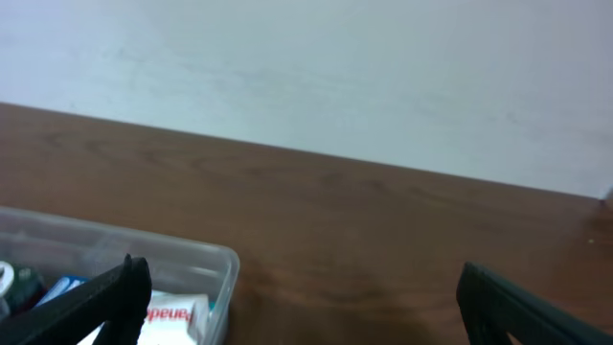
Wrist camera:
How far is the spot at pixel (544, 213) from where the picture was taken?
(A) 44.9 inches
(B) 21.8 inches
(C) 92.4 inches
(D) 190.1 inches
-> (B) 21.8 inches
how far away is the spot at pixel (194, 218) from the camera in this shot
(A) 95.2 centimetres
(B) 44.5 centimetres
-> (B) 44.5 centimetres
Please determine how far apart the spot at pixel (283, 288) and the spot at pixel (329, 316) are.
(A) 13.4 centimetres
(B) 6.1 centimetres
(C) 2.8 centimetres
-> (B) 6.1 centimetres
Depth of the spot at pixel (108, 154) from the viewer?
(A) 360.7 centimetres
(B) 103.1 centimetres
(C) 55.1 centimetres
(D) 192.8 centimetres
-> (C) 55.1 centimetres
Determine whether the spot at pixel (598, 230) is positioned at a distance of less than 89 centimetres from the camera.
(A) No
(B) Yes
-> (B) Yes
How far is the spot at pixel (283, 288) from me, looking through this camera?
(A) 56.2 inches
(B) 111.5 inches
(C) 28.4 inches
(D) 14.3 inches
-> (D) 14.3 inches
